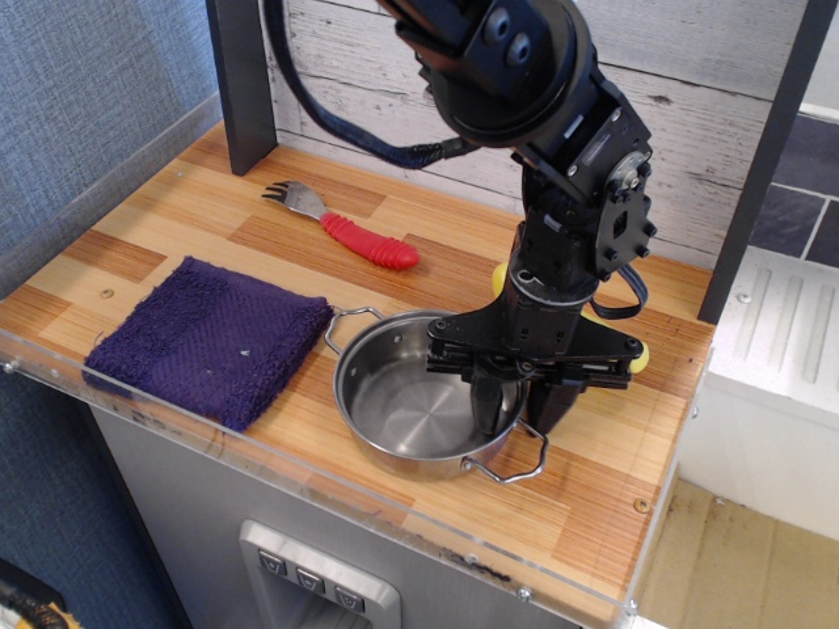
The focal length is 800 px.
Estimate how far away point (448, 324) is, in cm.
38.4
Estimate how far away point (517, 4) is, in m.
0.201
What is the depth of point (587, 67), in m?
0.225
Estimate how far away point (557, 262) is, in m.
0.330
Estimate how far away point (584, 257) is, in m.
0.326
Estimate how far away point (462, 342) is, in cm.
37.8
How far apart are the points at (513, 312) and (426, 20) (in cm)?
19.0
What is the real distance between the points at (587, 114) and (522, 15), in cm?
6.5
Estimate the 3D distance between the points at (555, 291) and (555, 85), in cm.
13.1
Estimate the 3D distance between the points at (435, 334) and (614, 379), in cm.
9.3
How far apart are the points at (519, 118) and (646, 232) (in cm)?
12.8
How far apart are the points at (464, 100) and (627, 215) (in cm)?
10.5
